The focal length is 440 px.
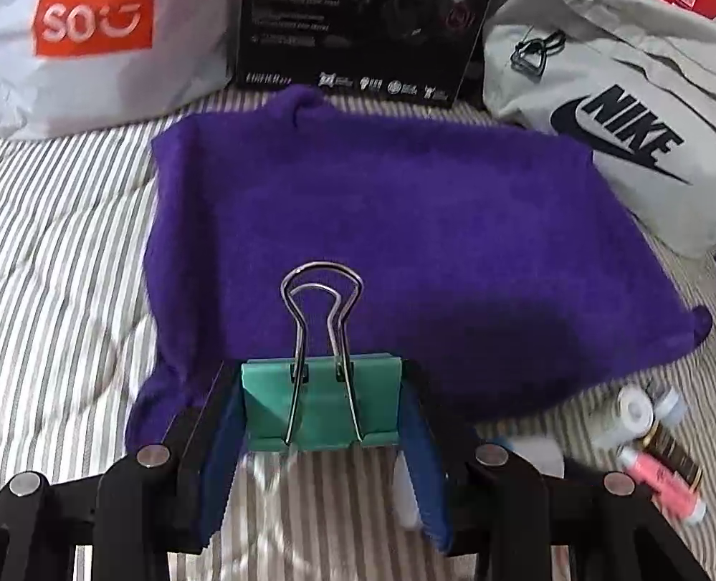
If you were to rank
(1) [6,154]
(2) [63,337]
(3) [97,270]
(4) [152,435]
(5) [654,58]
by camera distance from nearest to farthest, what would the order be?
(4) [152,435] < (2) [63,337] < (3) [97,270] < (1) [6,154] < (5) [654,58]

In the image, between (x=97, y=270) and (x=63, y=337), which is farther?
(x=97, y=270)

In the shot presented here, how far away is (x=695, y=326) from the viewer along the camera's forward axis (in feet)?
0.79

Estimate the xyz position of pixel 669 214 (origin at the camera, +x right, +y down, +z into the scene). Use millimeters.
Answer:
(293, -64, 332)

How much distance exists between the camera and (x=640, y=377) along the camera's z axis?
25.7 cm

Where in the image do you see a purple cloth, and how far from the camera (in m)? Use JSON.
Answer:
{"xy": [399, 229], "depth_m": 0.283}

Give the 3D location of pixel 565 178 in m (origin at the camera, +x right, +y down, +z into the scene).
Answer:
(0.180, -0.093, 0.341)

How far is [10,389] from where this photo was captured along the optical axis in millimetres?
174

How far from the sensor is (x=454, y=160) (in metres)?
0.33

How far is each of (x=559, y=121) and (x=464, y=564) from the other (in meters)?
0.36

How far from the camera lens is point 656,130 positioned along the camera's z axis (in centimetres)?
30.0

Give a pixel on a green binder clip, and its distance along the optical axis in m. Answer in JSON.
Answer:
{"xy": [320, 401], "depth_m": 0.112}

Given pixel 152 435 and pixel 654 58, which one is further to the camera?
pixel 654 58

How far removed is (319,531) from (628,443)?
194mm

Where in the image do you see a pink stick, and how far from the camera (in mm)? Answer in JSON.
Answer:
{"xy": [664, 483], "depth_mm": 201}

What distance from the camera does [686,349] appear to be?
0.24 m

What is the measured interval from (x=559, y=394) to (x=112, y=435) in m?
0.23

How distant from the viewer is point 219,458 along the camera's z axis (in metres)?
0.08

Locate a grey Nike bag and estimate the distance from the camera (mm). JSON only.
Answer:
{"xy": [636, 100], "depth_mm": 302}

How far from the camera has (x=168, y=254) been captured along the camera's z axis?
0.20 meters

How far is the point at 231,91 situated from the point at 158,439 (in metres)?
0.32
